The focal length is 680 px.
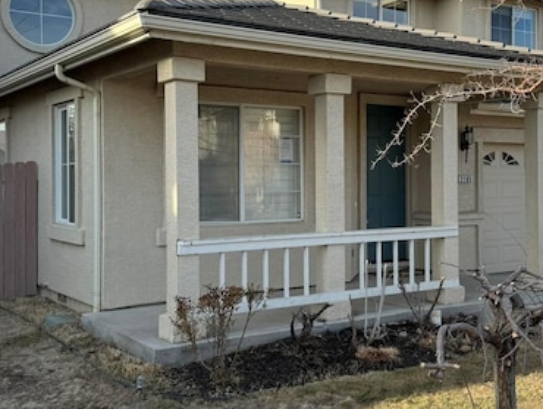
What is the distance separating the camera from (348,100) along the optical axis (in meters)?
9.21

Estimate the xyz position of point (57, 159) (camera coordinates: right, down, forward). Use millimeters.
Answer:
(-2795, -605, 9114)

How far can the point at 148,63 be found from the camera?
6.67 metres

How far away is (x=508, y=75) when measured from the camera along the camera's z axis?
6002mm

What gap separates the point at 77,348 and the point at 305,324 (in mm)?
2317

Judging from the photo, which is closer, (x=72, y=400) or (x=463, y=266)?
(x=72, y=400)

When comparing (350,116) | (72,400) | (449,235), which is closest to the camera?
(72,400)

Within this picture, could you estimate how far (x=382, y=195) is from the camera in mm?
9813

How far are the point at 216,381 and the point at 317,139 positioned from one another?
113 inches

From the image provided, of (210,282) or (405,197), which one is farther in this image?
(405,197)

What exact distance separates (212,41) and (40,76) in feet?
10.4

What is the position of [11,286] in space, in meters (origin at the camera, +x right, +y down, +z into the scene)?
(-3.65, 1.15, 9.89)

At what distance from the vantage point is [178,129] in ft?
20.5

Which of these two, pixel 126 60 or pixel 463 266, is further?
pixel 463 266

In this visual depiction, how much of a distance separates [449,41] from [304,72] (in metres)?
2.42

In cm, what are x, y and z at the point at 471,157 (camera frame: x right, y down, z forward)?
(313, -73, 1046)

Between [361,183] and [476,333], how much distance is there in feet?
22.0

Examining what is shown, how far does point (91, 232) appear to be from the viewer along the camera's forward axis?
8.05m

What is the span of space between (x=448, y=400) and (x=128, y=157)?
4539 millimetres

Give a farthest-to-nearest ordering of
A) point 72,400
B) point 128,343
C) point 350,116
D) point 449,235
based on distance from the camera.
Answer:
point 350,116
point 449,235
point 128,343
point 72,400

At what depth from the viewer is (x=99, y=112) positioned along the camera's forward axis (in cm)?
779

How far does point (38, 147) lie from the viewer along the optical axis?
381 inches

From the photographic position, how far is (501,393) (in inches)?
114
